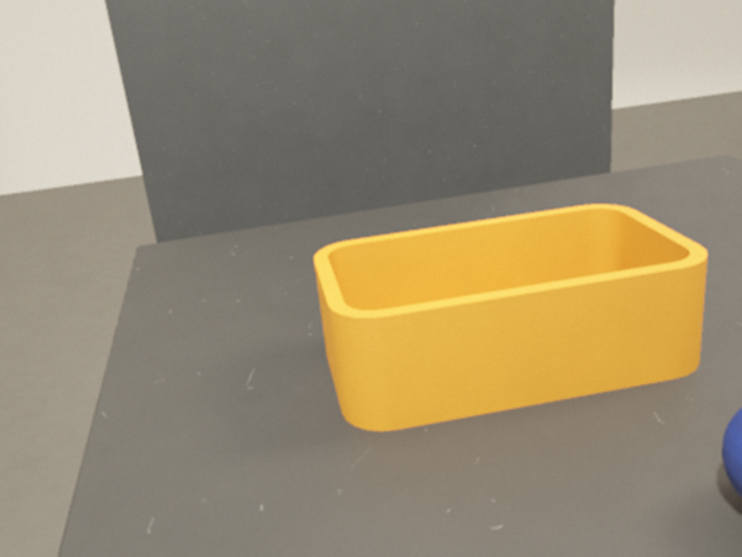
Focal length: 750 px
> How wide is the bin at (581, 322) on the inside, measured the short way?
0.086 metres.
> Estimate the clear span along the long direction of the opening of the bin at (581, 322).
0.158 metres.
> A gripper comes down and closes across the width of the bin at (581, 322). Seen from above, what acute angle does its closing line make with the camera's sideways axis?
82°.
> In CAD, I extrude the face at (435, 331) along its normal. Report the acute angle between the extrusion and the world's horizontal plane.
0°.
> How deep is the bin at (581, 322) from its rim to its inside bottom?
0.047 metres.
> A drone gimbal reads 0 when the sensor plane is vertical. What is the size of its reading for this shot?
22°.
